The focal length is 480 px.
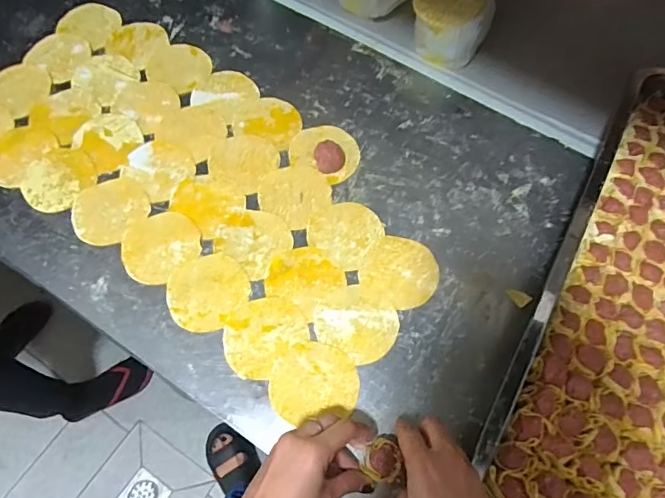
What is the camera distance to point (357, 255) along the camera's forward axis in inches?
20.53

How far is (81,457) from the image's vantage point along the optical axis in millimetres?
1161

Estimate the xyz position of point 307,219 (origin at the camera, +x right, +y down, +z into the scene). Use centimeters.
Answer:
(-2.8, -3.3, 53.9)

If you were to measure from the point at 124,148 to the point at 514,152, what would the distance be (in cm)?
46.7

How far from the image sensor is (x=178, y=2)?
2.195ft

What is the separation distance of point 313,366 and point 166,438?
0.893m

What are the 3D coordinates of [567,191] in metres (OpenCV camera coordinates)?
(0.272, -0.066, 0.557)

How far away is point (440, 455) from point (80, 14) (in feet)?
2.287

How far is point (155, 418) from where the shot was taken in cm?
120.4

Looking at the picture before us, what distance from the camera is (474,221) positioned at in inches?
21.38

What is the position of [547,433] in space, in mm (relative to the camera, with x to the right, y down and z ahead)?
(187, 161, 419)

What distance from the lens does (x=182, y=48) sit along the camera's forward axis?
634 mm

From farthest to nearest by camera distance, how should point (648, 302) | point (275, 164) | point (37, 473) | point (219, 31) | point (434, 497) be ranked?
point (37, 473) → point (219, 31) → point (275, 164) → point (648, 302) → point (434, 497)

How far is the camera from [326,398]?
18.11 inches

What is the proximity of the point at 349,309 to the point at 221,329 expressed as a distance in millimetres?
132

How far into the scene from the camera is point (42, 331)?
1280mm

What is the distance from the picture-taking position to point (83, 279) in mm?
504

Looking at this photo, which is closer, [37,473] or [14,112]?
[14,112]

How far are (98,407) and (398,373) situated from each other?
1.003 metres

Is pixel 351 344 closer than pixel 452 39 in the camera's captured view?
Yes

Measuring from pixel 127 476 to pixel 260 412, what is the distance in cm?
91.3

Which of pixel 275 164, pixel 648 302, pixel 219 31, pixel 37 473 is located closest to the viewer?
pixel 648 302

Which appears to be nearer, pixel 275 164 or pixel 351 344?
pixel 351 344
